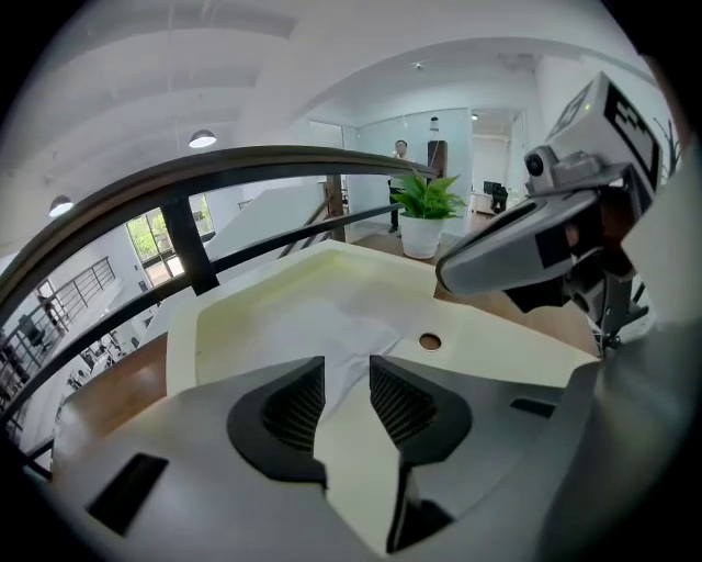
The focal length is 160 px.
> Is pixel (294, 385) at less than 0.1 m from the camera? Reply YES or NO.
YES.
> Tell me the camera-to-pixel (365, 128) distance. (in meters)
3.03 m.
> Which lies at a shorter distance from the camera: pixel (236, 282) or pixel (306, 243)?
Pixel (236, 282).
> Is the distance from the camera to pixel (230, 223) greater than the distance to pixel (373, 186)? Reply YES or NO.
NO.
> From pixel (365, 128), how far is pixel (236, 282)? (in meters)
4.50 m.
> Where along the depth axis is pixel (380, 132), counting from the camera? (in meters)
2.89 m.
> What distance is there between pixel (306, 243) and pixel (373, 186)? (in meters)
2.28 m.
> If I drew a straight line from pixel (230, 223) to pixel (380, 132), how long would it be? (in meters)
3.56 m.
